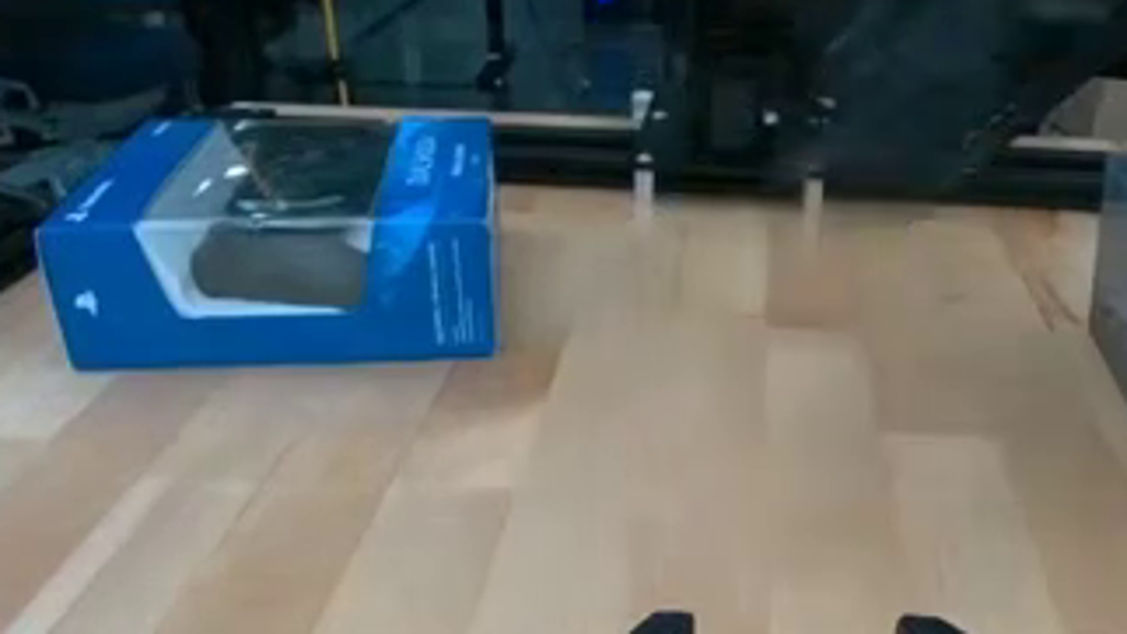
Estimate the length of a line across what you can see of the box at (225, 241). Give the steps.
Physical size ≈ 18.9 cm
Edges: (39, 247), (494, 234)
Size in pixels = √((494 - 39)² + (247 - 234)²) = 455 px
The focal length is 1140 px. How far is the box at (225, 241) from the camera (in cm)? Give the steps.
Depth = focal length × physical size / size in pixels = 1140 × 18.9 / 455 = 47.4 cm
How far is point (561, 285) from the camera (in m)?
0.608
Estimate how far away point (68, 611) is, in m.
0.359
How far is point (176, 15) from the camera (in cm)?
198.9
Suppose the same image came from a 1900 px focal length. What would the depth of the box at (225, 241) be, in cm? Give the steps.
Depth = focal length × physical size / size in pixels = 1900 × 18.9 / 455 = 78.9 cm
